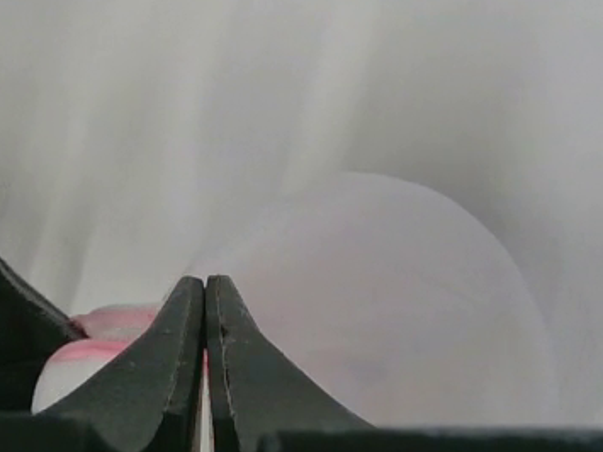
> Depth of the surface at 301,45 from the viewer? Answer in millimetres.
Around 407 millimetres.
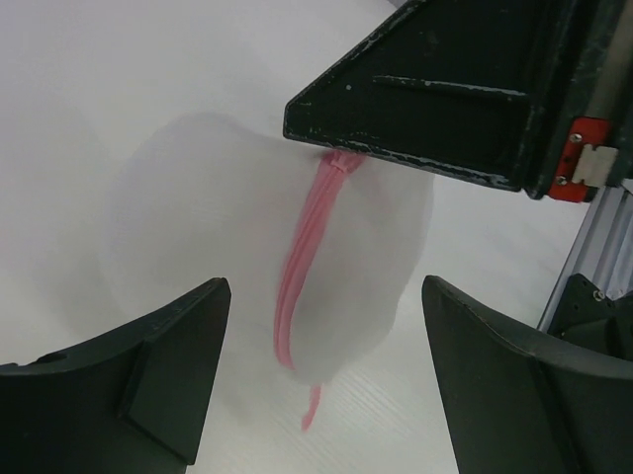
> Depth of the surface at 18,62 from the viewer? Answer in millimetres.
Around 346 millimetres.
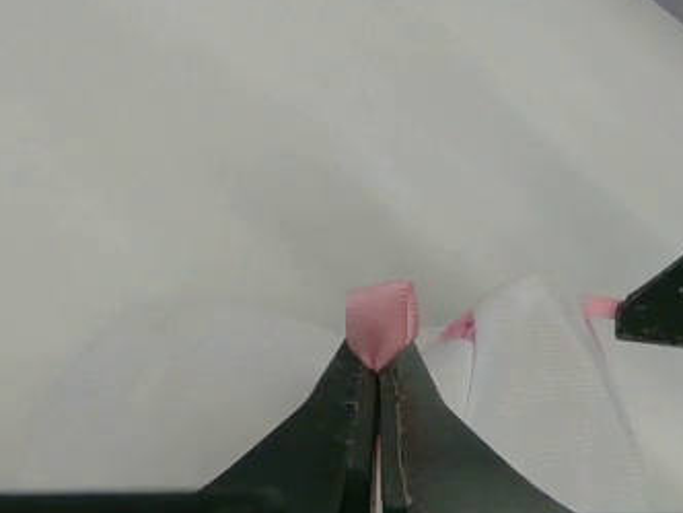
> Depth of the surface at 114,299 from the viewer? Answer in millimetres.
Around 408 millimetres.
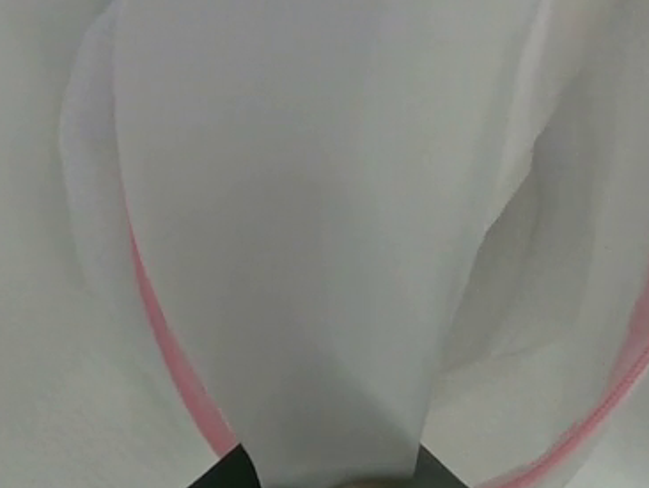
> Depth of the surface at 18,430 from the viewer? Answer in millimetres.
Around 220 millimetres.
